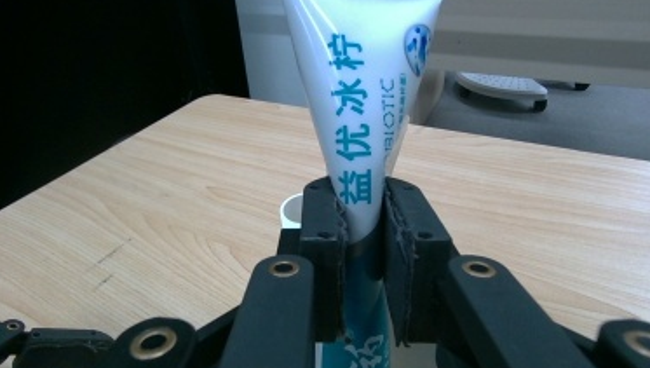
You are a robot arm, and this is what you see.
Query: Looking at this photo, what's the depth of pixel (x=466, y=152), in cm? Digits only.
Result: 36.9
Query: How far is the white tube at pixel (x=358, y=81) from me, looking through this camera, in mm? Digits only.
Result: 86
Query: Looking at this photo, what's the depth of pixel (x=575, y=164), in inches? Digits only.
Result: 13.3
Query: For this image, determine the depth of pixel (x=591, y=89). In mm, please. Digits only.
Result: 1828
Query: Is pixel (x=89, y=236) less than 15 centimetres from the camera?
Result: No
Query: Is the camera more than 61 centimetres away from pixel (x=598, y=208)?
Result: No
